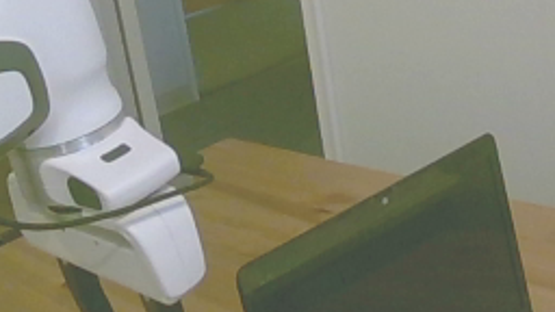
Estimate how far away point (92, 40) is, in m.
0.599
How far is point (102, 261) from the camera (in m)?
0.640
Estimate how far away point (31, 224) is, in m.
0.696
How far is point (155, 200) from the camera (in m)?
0.596
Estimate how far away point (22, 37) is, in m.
0.558
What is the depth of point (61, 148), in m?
0.592
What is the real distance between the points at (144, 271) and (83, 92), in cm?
13.5
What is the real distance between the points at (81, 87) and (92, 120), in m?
0.025
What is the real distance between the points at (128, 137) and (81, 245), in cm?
10.4
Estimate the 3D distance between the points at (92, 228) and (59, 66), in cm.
13.6
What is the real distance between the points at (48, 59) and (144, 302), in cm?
20.0
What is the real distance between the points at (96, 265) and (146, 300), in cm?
4.9
